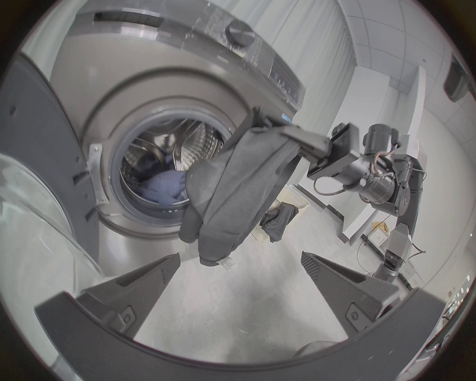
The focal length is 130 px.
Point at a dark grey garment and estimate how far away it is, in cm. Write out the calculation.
Position in the image: (275, 221)
Edges: (267, 234), (288, 203)
Span in pixels = √((288 - 267)² + (234 - 203)²) = 37 px
True span ≈ 21.1 cm
Depth = focal length × true span / span in pixels = 130 × 21.1 / 37 = 74.1 cm
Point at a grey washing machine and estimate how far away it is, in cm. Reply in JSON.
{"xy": [157, 81], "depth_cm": 14.9}
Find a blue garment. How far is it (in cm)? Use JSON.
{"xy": [164, 188], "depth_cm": 40.6}
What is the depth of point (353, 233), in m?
1.255
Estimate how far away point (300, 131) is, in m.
0.150
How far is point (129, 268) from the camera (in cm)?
33.5
